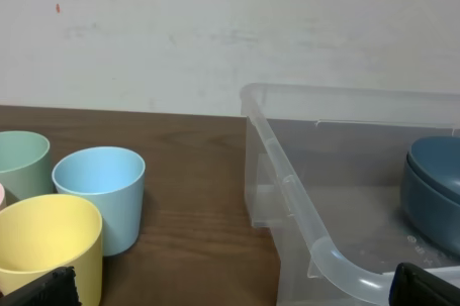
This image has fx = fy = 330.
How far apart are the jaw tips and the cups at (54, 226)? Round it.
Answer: Around 8 in.
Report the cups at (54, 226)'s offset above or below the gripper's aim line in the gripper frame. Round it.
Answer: 3 in down.
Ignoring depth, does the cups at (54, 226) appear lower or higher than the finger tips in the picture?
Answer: Higher.
